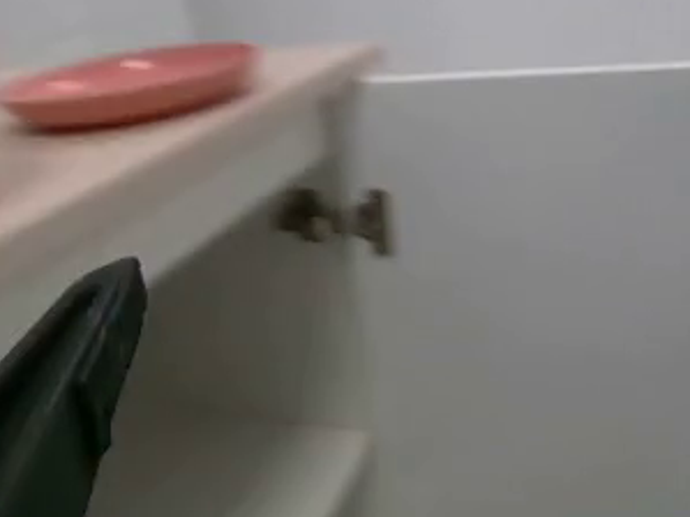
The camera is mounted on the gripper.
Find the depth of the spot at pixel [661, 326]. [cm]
63
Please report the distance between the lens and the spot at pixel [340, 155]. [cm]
64
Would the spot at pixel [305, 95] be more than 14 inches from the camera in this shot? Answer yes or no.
yes
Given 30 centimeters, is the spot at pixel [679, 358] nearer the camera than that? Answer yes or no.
no
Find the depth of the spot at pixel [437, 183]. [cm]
63
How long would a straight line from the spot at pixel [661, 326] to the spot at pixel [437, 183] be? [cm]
23
